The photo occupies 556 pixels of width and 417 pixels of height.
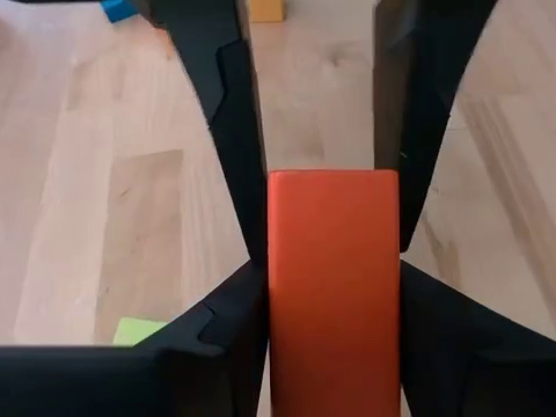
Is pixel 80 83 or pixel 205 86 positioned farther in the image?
pixel 80 83

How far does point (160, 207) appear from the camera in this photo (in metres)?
0.233

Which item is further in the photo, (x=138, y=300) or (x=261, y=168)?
(x=138, y=300)

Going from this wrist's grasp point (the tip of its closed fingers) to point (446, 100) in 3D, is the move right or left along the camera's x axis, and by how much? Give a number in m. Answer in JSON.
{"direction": "right", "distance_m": 0.023}

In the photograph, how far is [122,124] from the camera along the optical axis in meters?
0.270

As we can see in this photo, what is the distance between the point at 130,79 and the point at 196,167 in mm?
104

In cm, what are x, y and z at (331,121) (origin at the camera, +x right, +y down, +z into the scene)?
(3.6, -5.8, 25.1)

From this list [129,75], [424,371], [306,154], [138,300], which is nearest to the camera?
[424,371]

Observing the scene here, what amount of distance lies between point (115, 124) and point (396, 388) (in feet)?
0.845

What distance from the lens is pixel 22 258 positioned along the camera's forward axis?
0.747ft

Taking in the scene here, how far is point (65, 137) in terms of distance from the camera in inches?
10.62

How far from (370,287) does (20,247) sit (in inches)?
9.18

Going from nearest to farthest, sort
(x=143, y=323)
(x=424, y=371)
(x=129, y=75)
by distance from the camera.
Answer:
(x=424, y=371), (x=143, y=323), (x=129, y=75)

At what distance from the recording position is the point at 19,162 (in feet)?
0.864

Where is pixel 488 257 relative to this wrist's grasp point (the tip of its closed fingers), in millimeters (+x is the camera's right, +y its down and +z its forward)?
(98, 6, 87)

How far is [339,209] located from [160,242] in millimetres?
166

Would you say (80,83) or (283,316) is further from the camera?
(80,83)

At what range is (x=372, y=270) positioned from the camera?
79mm

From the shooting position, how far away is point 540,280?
187mm

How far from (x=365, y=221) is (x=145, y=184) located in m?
0.194

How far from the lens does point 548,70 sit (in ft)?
0.823

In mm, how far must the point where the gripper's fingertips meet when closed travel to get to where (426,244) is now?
116

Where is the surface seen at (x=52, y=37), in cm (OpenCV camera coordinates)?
(-19.2, -14.6, 32.5)

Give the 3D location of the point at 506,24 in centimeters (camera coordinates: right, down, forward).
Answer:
(17.2, -13.9, 27.6)

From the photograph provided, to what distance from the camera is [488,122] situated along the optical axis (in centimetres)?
23.6

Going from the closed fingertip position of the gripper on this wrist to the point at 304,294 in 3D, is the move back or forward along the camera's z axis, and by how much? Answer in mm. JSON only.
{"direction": "back", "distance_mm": 30}

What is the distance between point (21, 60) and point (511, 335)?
1.262 ft
